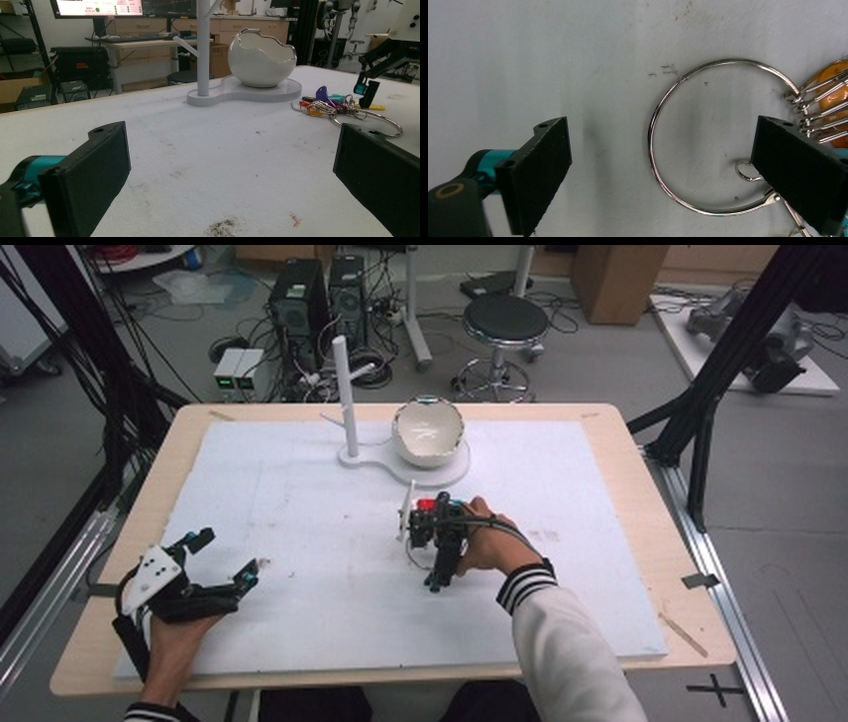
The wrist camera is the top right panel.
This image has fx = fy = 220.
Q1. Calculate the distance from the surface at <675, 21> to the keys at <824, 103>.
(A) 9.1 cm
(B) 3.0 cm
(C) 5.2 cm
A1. (A) 9.1 cm

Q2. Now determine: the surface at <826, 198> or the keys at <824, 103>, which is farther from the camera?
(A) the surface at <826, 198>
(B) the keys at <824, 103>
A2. (B) the keys at <824, 103>

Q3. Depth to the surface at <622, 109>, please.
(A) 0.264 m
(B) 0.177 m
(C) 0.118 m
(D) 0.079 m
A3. (C) 0.118 m

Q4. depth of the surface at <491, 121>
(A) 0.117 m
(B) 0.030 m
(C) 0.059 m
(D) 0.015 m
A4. (A) 0.117 m

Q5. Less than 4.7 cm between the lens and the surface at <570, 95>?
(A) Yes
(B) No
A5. (B) No

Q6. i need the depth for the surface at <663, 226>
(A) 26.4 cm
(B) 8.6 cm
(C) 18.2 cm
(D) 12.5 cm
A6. (D) 12.5 cm

